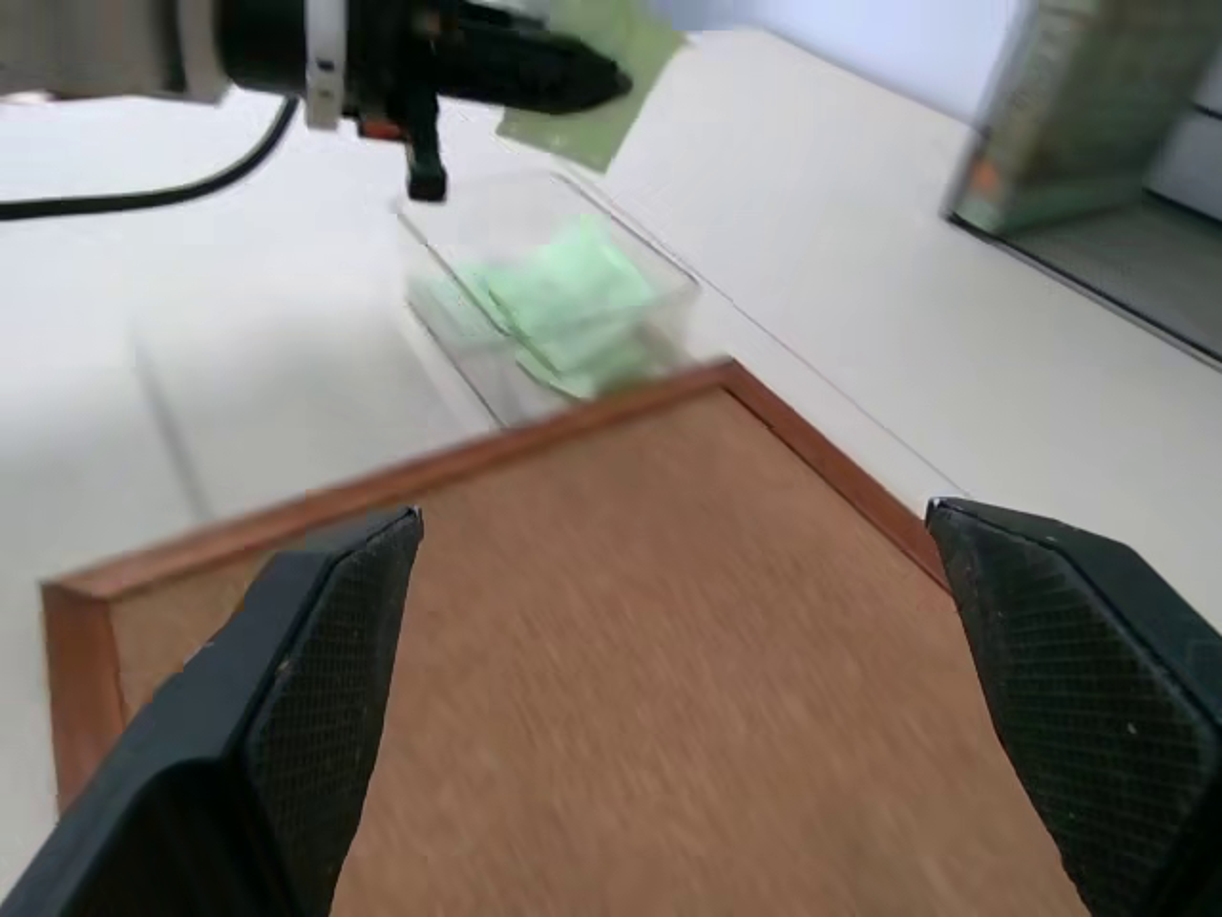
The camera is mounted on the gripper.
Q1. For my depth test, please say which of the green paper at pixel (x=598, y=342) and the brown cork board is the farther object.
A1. I think the green paper.

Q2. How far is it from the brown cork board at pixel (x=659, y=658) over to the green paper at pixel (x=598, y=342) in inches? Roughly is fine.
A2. Around 6 inches.

